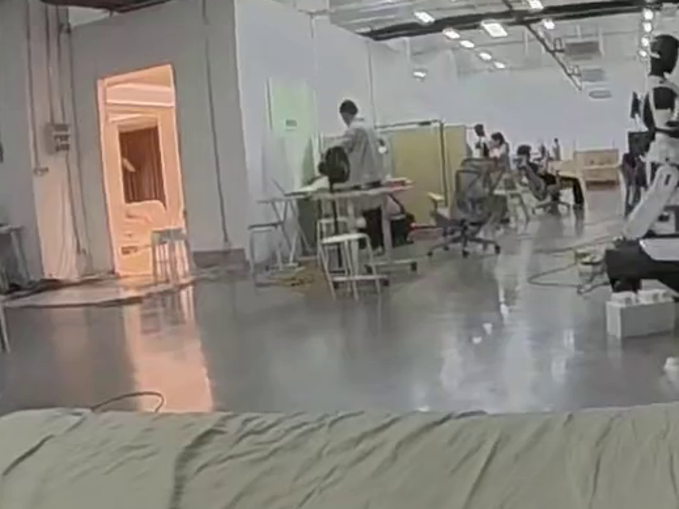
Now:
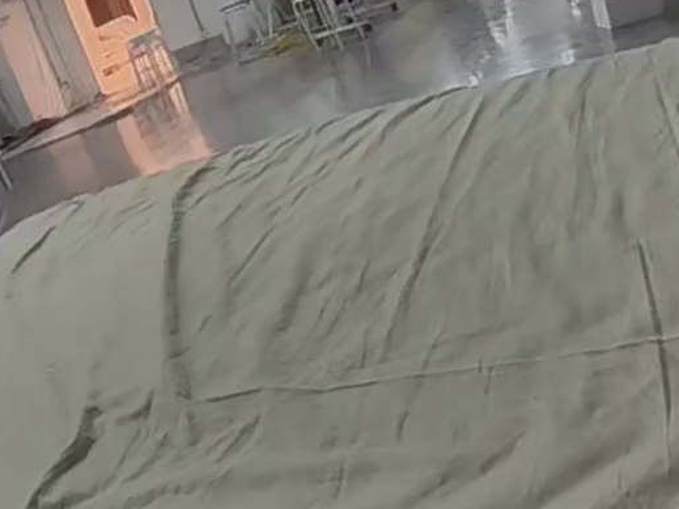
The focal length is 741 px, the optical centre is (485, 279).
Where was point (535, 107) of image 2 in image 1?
[551, 459]
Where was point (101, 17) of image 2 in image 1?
[133, 194]
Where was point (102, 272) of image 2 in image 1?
out of view
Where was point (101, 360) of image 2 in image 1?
out of view
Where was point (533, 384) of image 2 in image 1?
out of view
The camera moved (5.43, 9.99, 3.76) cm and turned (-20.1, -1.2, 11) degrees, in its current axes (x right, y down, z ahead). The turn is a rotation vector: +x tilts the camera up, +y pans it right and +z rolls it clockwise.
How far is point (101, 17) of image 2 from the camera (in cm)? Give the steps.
In image 1: (133, 194)
Lens distortion: too large to triangulate
Depth: about 696.4 cm
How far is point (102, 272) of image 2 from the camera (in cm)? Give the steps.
In image 1: out of view, so can't triangulate
Depth: about 91.2 cm
